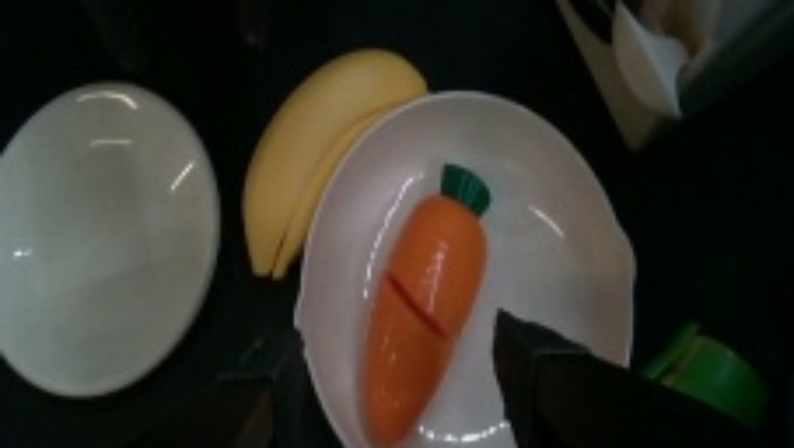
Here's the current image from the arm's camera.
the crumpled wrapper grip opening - No crumpled wrapper in view.
